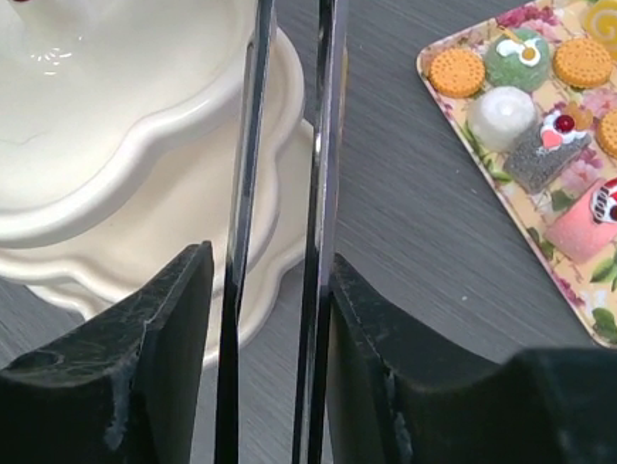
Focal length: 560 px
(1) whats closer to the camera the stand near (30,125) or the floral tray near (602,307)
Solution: the stand
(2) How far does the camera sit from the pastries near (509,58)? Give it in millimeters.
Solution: 471 mm
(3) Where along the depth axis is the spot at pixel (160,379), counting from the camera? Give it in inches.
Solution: 3.5 in
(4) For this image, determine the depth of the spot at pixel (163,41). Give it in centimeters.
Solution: 23.9 cm
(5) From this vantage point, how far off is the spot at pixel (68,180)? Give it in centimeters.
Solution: 22.2 cm
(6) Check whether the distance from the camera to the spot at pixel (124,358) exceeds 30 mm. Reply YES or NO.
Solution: YES
